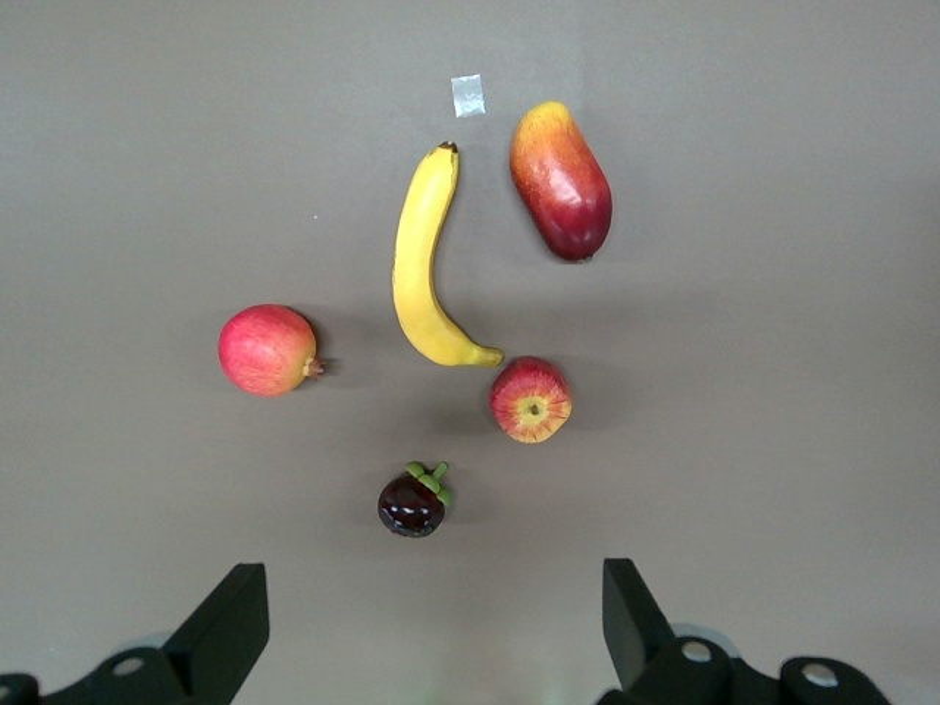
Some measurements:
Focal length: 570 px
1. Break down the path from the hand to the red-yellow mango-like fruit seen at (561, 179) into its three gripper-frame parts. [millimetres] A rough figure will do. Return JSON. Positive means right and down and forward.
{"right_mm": 74, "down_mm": -171, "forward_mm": 272}
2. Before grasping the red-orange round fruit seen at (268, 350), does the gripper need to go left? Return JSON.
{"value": true}
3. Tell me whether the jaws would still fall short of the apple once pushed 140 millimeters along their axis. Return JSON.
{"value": true}
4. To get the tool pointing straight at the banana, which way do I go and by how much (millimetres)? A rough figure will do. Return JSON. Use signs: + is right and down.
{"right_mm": -36, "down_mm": -116}
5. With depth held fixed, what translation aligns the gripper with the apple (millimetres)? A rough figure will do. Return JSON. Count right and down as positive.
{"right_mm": 55, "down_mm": -2}
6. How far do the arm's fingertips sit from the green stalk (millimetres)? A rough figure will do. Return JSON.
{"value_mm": 361}
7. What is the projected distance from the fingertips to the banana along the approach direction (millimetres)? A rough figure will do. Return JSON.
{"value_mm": 304}
